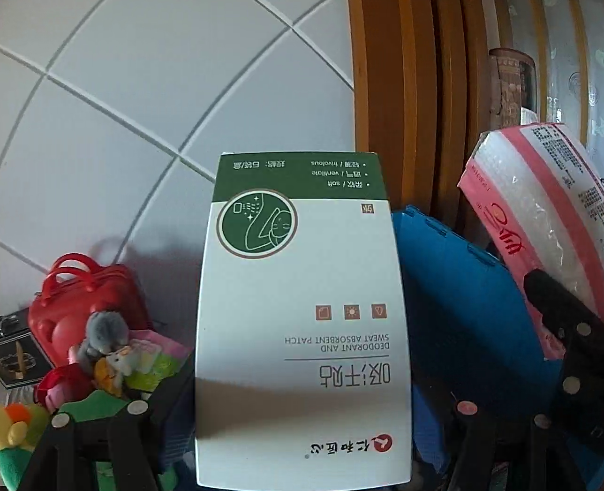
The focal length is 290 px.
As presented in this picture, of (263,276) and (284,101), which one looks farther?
(284,101)

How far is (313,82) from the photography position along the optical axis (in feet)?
2.050

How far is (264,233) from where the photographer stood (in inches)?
5.02

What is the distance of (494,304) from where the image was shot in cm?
38.8

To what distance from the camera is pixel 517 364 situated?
0.324 metres

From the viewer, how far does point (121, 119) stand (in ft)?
1.687

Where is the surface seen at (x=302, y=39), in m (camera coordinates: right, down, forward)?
(0.003, -0.501, 0.569)

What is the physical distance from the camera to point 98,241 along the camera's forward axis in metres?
0.598

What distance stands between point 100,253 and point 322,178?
2.317 ft

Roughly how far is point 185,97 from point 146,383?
1.941 ft

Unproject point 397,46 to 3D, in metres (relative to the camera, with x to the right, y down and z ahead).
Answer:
(0.224, -0.480, 0.538)

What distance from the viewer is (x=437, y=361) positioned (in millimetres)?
534

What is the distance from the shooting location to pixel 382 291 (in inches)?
4.43

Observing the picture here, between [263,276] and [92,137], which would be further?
[92,137]

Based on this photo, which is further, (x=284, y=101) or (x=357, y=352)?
(x=284, y=101)

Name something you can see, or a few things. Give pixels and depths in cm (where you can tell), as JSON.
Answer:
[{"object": "red toy case", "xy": [80, 304], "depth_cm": 49.0}, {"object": "black box", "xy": [10, 356]}, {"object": "blue bin", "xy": [451, 295], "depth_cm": 50.2}]

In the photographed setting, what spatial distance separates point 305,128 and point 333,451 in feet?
2.254

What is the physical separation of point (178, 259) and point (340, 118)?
54.6 cm
